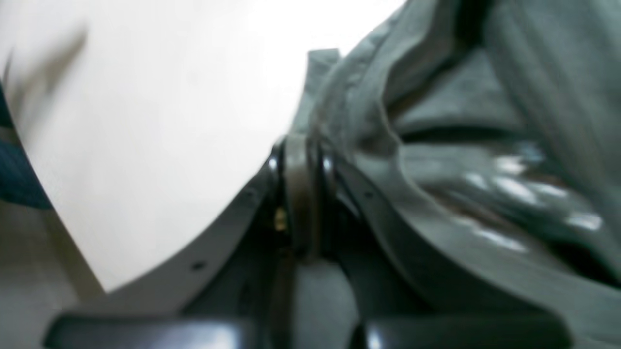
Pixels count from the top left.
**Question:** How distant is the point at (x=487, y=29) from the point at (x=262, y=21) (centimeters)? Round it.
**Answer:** 13 cm

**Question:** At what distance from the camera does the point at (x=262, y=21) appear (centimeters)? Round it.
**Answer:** 17 cm

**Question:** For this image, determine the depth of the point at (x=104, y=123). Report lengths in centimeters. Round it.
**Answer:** 20 cm

